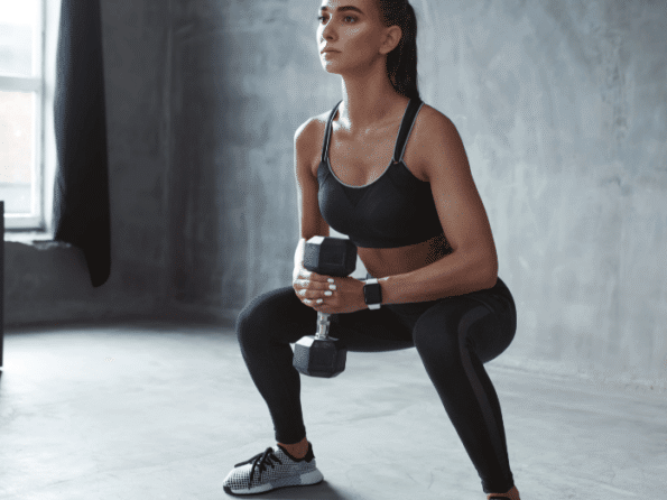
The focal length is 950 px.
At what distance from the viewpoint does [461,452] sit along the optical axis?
9.17ft

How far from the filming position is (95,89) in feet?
16.8

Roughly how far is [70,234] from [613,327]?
289 cm

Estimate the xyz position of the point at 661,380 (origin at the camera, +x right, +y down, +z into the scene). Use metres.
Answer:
(1.28, 0.51, 3.73)

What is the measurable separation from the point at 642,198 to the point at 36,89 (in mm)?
3307

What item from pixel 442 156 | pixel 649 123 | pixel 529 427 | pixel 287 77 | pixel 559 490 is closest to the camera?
pixel 442 156

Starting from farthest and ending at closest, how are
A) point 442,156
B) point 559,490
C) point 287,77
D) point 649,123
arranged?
point 287,77
point 649,123
point 559,490
point 442,156

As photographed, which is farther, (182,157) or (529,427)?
(182,157)

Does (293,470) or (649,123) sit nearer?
(293,470)

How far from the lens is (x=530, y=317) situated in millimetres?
4121

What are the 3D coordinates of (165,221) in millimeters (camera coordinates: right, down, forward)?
(-1016, -172, 5687)

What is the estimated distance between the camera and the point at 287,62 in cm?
500

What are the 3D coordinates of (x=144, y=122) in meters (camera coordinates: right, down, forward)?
(-1.12, -0.75, 5.55)

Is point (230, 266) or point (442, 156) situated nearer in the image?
point (442, 156)

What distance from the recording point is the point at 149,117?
5580mm

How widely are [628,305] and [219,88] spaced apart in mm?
2647

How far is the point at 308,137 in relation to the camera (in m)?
2.35

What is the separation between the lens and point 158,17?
5.58 m

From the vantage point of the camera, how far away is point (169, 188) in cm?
567

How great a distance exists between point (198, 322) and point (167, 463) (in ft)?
9.05

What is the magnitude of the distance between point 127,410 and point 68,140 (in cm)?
227

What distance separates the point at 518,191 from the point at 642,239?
1.94 feet

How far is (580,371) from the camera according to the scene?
13.0 ft
